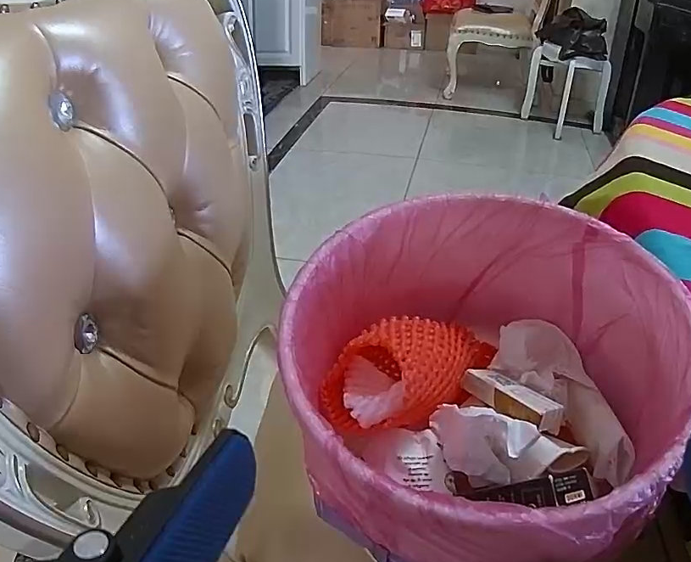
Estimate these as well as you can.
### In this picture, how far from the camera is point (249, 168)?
about 0.595 metres

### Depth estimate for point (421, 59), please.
about 3.487 metres

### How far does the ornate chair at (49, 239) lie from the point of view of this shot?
about 0.254 metres

